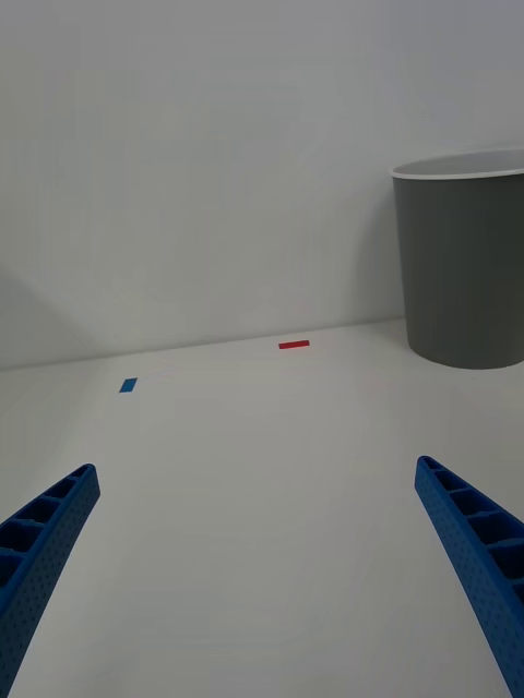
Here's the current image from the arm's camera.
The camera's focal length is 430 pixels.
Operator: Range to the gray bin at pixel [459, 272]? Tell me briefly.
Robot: About 44.8 centimeters from the camera.
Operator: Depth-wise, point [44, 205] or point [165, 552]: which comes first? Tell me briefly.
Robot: Point [165, 552], I think.
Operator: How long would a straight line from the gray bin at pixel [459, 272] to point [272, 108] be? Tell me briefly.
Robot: ~30.4 centimeters
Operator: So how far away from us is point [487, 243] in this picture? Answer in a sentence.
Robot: It's roughly 41.9 centimeters from the lens.
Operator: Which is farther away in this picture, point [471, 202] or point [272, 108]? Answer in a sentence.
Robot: Point [272, 108] is farther.
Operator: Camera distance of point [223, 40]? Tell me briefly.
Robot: Somewhere near 49.9 centimeters.
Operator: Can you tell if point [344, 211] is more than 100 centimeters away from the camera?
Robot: No
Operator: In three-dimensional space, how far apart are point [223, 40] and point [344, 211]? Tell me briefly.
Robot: Approximately 25.2 centimeters.
